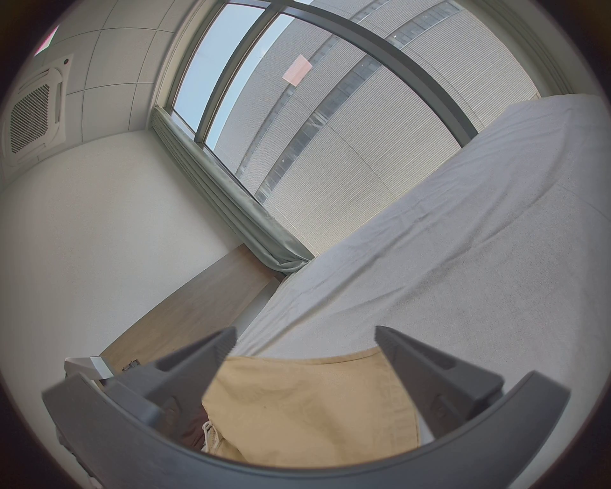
Query: What's the distance from my viewpoint to the spot at (428, 166)? A rough figure will do.
Result: 775 millimetres
Query: Please tell me the depth of the spot at (305, 151) as seen from the camera. A rough figure will do.
Result: 1020 millimetres
Query: the spot at (161, 174) further from lens than the spot at (444, 216)
Return a boolean.
Result: true
Query: From the camera, how far is the spot at (298, 235)? A rough figure will do.
Result: 1339 millimetres
Query: Find the depth of the spot at (364, 97). A rough figure will do.
Result: 738 millimetres
